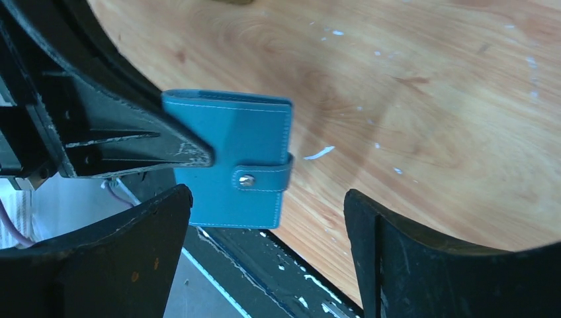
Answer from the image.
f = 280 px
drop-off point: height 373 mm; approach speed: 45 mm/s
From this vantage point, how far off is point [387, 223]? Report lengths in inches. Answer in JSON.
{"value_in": 3.6}
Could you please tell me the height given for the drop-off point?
The height given for the drop-off point is 373 mm.
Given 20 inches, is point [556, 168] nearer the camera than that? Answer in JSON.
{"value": true}
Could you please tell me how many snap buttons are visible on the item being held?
One snap button
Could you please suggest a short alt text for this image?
A small blue snap-closure case held over a wooden-looking surface.
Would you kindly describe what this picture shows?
A black gripper is holding a small blue case with a snap strap above a wood-grain surface marked with pale specks.
